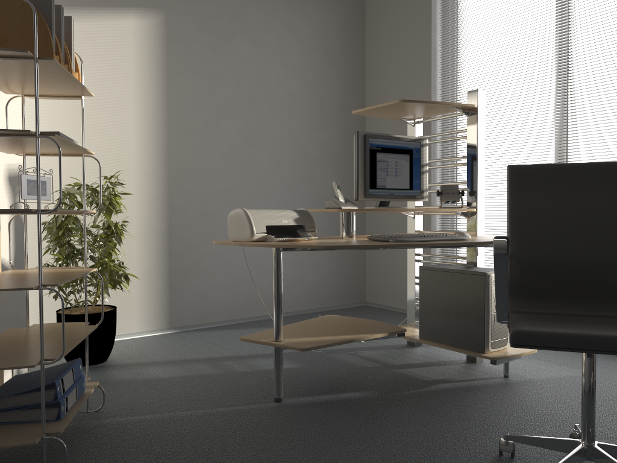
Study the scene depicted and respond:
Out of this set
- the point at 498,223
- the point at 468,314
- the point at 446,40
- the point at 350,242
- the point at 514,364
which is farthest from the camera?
the point at 446,40

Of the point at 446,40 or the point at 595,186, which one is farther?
the point at 446,40

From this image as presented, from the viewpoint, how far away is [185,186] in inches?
157

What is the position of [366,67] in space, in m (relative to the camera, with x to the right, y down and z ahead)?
(0.54, -1.53, 5.01)

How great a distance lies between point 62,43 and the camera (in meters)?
2.09

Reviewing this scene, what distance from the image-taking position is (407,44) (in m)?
4.59

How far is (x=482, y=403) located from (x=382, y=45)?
3444 millimetres

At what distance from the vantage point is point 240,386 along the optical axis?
2.68m

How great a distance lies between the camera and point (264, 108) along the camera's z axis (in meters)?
4.38

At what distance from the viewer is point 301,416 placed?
89.7 inches

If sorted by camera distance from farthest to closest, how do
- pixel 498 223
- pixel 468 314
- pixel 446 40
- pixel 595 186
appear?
pixel 446 40 → pixel 498 223 → pixel 468 314 → pixel 595 186

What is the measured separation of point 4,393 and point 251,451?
0.90m

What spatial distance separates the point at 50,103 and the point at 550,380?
3.38 meters

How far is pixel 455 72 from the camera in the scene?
4.40 meters

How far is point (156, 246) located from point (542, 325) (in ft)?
9.67

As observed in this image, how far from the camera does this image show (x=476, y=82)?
4.11 meters

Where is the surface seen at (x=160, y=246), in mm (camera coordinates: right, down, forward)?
(-1075, 112, 3883)

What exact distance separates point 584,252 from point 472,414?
867 millimetres

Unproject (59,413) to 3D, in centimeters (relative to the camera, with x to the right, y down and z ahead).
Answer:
(-90, 66, 192)

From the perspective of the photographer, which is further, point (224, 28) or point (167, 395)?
point (224, 28)

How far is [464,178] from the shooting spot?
4.22m

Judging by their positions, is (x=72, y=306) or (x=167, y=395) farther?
(x=72, y=306)

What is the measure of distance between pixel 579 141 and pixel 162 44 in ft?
9.79
